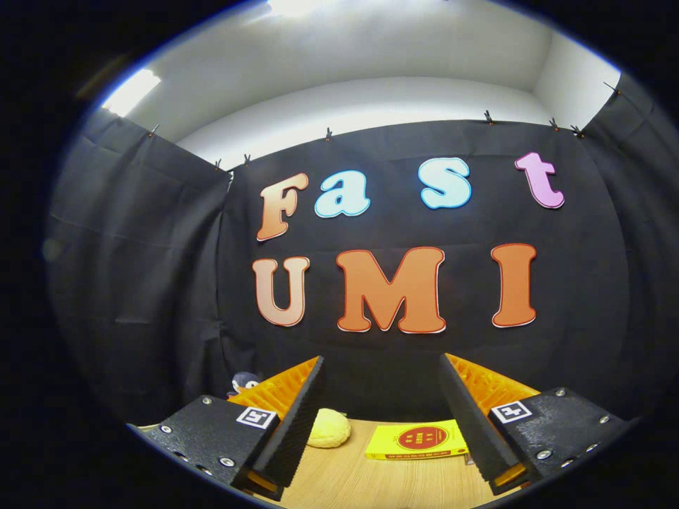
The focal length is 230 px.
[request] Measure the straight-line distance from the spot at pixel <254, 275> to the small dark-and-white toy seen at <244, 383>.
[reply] 54.3 cm
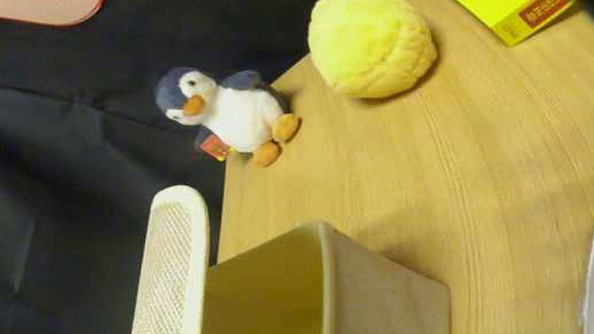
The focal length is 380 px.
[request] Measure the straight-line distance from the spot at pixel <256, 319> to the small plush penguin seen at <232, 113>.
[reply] 34.5 cm
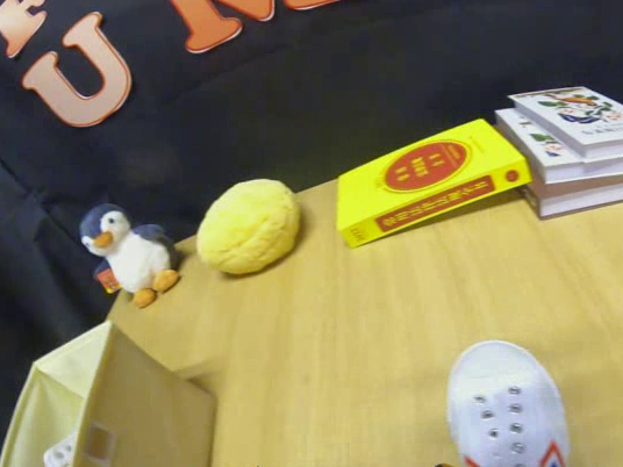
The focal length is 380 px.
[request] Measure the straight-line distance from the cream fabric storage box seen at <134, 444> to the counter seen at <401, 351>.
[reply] 26.7 cm
